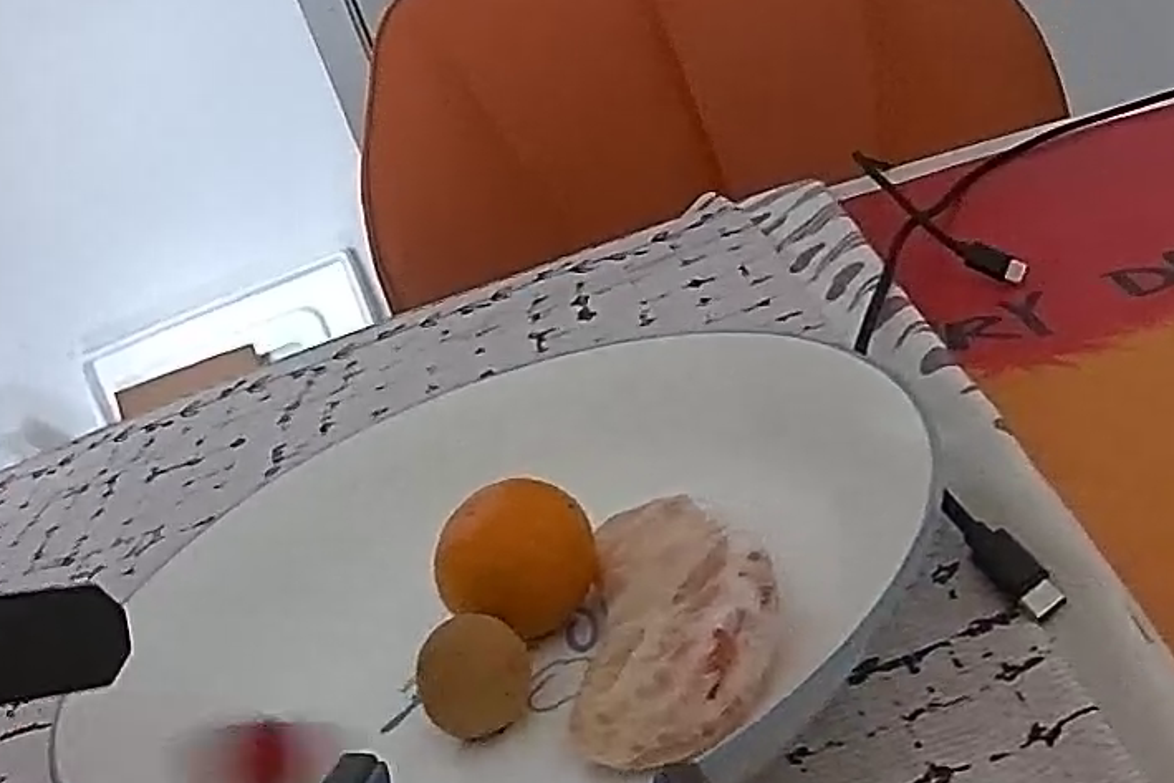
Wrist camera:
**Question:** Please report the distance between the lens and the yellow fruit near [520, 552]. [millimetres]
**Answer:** 278mm

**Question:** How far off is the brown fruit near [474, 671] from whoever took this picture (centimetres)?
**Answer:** 25.3cm

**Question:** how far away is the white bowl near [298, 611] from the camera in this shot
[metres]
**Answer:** 0.321m

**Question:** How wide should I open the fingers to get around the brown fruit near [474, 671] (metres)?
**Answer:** 0.024m

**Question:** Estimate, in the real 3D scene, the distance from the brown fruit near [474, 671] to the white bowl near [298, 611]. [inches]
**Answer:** 3.3in

